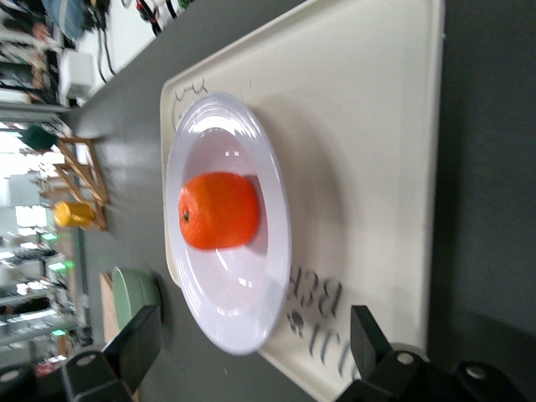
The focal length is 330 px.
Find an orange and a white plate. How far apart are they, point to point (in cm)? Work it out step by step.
Orange: at (219, 205), depth ≈ 25.0 cm
White plate: at (233, 286), depth ≈ 32.0 cm
Gap in the image plane ≈ 8.1 cm
Depth gap = 32.0 - 25.0 = 7.0 cm
Straight-line distance = √(gap in the image plane² + depth gap²) = √(8.1² + 7.0²) = 10.7 cm
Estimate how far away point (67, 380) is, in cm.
9.6
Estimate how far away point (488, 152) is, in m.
0.143
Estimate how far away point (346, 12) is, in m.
0.195
